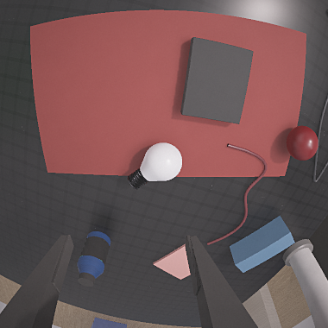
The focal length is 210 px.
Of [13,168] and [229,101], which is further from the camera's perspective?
[13,168]

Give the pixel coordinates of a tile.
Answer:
(175,263)

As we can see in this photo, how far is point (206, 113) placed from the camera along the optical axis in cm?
28.0

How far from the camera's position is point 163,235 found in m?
0.411

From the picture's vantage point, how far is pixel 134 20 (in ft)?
0.782

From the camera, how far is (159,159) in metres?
0.277

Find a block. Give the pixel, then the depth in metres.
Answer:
[261,244], 0.376 metres

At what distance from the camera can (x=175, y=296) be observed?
532mm

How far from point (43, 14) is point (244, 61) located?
30.4cm

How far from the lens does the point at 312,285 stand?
13.01 inches

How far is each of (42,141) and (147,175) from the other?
0.628 feet

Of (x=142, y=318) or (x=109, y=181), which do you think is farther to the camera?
(x=142, y=318)

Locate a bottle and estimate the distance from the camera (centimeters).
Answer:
(93,257), 34.5 centimeters

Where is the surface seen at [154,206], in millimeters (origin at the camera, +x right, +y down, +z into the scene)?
(-18, 78, 376)

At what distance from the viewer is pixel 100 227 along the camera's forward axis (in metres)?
0.400

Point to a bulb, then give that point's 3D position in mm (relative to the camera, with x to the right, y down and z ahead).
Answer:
(157, 165), at (-9, 2, 278)

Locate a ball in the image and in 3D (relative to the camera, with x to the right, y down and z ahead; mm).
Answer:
(302, 143), at (212, -30, 271)

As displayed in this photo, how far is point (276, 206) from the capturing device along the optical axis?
1.264 feet

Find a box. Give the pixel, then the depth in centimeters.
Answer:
(216,80), 25.9 centimeters

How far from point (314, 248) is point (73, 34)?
7.250 feet

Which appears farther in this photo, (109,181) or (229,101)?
(109,181)

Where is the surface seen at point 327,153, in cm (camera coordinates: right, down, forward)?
(33.2, -1.8, 33.5)

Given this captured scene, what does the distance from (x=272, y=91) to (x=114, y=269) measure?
50.6cm
